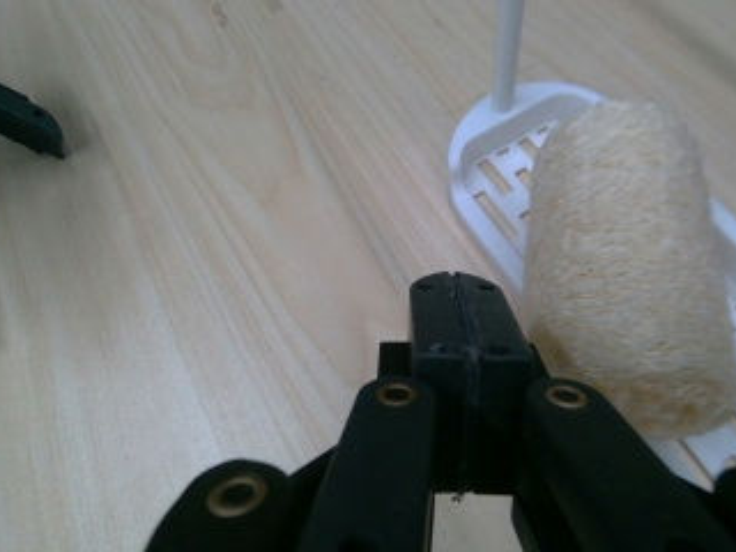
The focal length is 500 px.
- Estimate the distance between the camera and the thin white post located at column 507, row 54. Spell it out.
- Sixteen centimetres
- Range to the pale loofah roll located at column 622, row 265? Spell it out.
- Twelve centimetres
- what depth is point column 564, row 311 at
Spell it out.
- Thirteen centimetres
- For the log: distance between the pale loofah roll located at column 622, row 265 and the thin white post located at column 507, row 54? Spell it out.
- Eight centimetres
